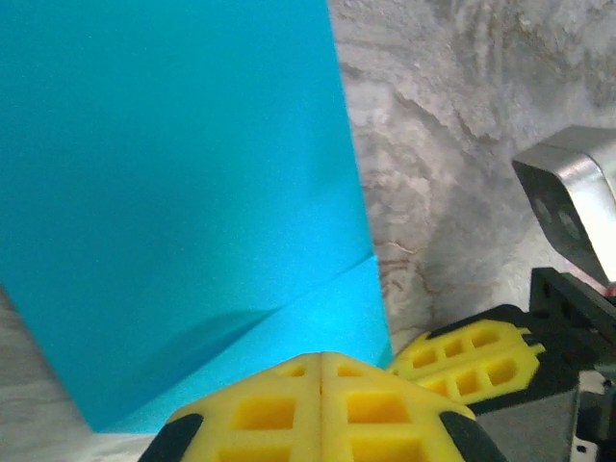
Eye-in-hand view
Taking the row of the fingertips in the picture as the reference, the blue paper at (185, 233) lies above it.
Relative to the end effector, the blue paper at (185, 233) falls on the left.
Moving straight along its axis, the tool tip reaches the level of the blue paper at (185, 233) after 0.019 metres.
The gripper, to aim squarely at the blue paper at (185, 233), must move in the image up.
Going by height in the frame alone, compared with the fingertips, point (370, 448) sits lower.
